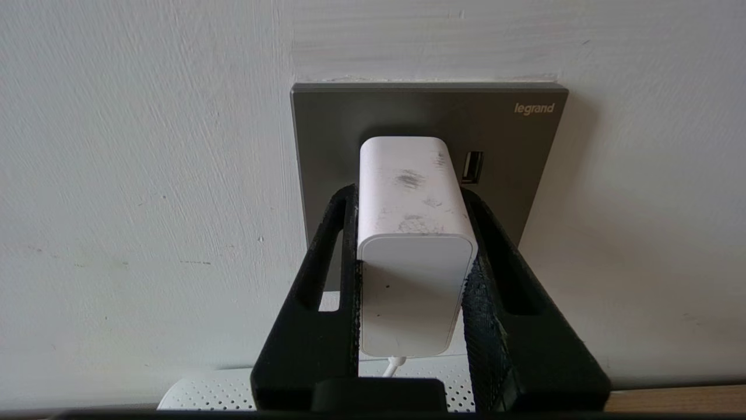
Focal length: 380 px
Length of the white adapter (longest side) in cm? A rough figure will do. -> 7
Can the hand, opened 2 cm, get around the white adapter? -> no
How far off is the dark-grey wall socket from whoever took this picture in cm? A rough figure will do. -> 12
